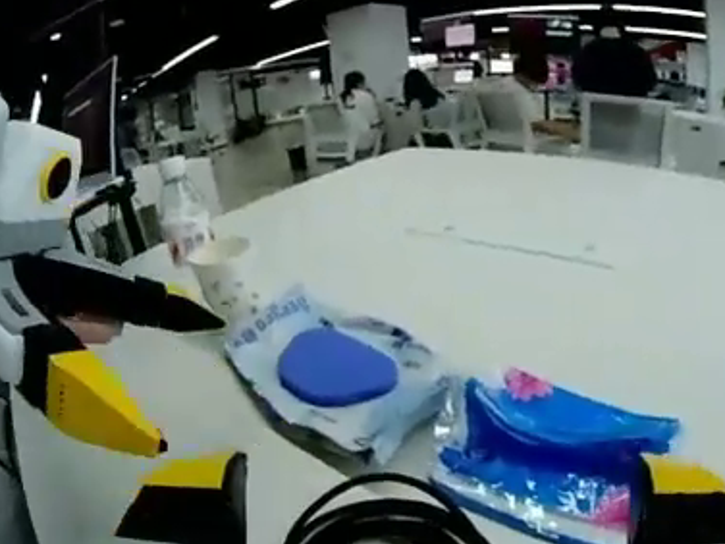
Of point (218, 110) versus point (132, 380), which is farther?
point (218, 110)

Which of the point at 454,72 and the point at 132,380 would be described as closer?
the point at 132,380

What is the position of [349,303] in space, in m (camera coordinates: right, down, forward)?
(-0.013, 0.033, 0.418)

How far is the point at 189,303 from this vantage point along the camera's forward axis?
244 millimetres

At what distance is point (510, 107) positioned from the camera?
2.32 meters

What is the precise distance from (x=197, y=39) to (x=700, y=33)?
6838mm

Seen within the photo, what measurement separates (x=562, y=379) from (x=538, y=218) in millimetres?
351

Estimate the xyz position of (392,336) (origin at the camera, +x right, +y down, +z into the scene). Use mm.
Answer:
(25, 55, 345)

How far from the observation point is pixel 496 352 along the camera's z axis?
310 millimetres

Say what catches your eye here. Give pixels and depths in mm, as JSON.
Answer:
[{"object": "blue pad packet", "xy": [338, 375], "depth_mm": 298}, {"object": "paper cup", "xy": [222, 274], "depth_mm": 366}]

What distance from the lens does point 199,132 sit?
16.838 ft

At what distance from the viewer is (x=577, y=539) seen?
151 mm

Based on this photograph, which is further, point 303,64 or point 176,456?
point 303,64

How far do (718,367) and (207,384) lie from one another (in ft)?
1.41

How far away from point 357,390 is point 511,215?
0.42 m

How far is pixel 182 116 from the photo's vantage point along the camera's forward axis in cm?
499.0

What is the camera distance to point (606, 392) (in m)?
0.24

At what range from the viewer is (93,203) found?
653 millimetres
